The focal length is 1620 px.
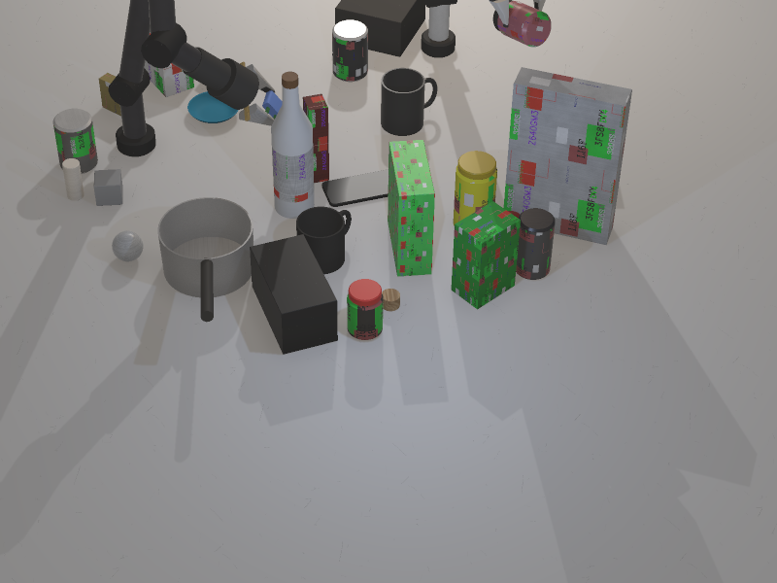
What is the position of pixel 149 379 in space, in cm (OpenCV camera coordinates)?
(-40.7, 14.9, 274.8)

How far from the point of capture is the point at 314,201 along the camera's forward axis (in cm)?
307.6

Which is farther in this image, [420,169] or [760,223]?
[760,223]

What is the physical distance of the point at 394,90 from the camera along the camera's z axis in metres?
3.271

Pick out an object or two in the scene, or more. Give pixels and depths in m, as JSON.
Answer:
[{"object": "mug", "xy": [325, 235], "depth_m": 2.992}, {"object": "bottle", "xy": [292, 154], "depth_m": 2.952}]

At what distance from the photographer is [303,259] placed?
2828 millimetres

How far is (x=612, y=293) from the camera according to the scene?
9.572ft

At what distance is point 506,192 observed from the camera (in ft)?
9.870

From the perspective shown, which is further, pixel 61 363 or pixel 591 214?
pixel 591 214

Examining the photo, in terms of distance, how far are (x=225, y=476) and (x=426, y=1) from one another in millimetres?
1242

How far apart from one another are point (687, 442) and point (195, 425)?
811 millimetres

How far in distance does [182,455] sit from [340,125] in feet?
2.998

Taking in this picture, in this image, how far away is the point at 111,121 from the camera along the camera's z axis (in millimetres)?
3271

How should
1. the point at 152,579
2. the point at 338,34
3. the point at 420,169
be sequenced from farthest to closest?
the point at 338,34
the point at 420,169
the point at 152,579

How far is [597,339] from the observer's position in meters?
2.832

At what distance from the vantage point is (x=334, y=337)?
2.812m

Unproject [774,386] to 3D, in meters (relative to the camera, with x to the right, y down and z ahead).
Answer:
(0.658, 0.161, 2.755)

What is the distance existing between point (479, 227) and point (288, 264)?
1.108ft
